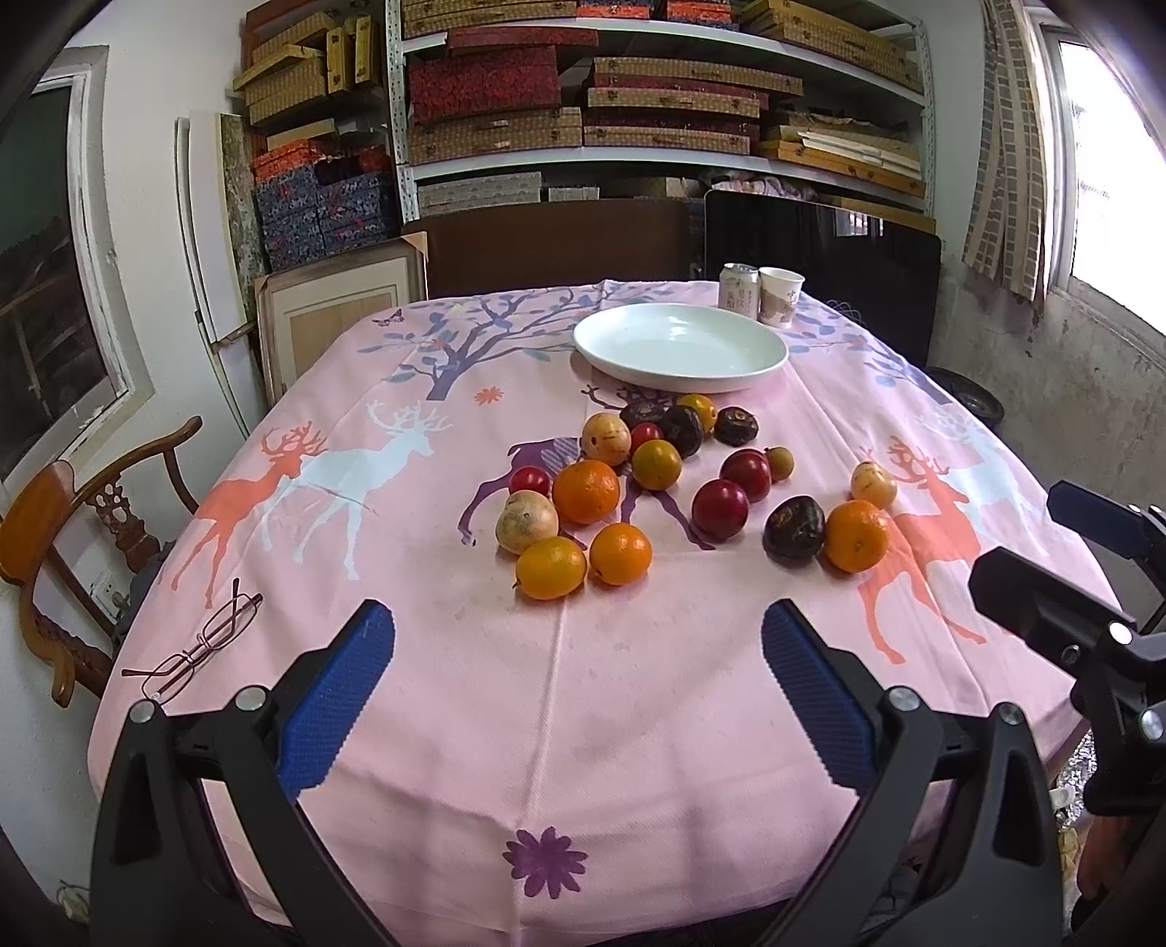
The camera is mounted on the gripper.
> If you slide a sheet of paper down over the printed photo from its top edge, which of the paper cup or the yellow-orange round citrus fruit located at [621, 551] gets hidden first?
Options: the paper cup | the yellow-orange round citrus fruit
the paper cup
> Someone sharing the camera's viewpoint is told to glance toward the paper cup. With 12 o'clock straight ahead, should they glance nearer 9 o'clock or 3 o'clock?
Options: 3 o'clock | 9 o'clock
3 o'clock
